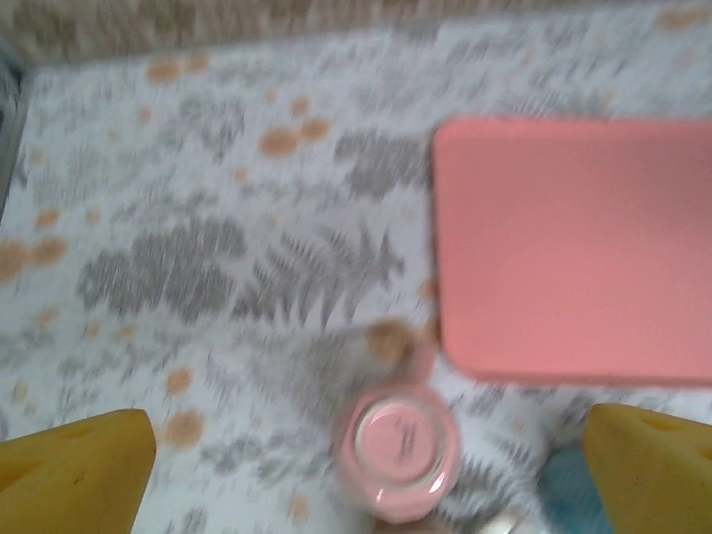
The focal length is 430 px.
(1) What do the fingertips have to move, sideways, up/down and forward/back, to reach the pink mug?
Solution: 0.017 m right, 0.108 m down, 0.092 m forward
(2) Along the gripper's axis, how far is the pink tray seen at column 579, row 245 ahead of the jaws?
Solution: ~0.292 m
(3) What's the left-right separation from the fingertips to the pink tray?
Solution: 0.196 m right
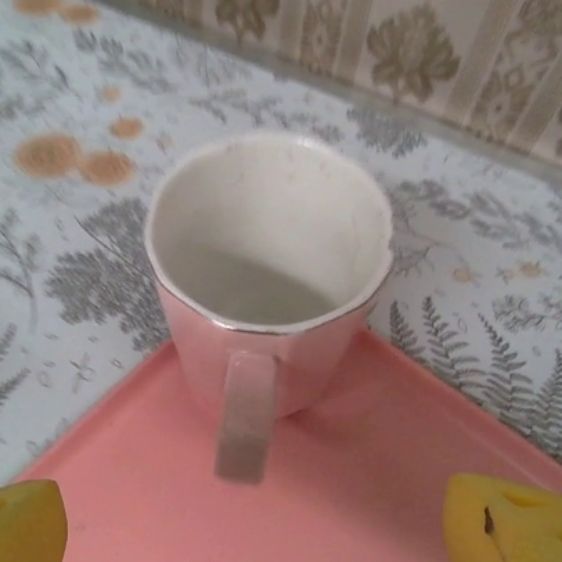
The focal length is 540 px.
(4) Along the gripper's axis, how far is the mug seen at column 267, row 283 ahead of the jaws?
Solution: ~0.139 m
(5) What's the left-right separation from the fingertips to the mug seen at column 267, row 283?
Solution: 0.008 m right
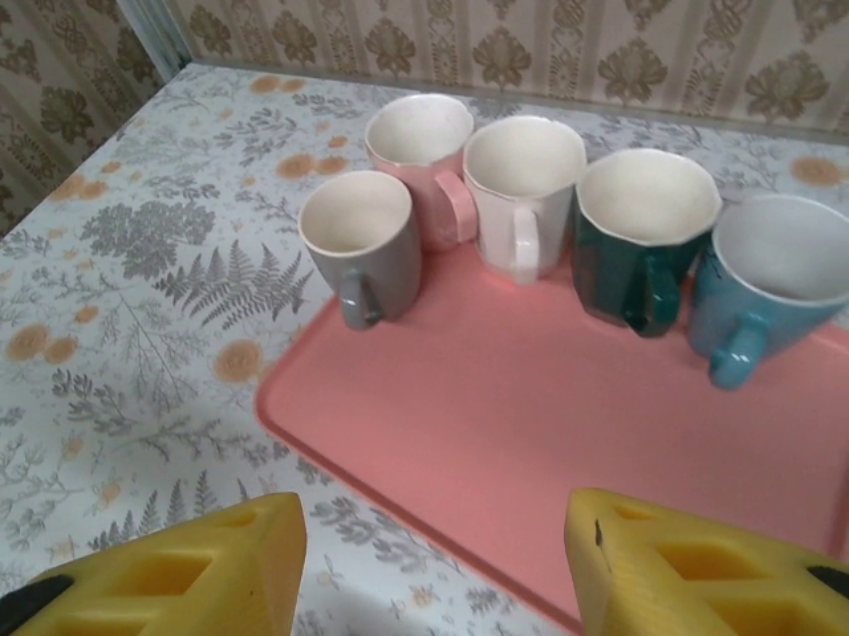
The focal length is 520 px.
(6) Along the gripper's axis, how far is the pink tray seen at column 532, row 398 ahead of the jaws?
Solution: ~0.242 m
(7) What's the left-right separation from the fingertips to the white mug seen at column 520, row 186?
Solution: 0.071 m right
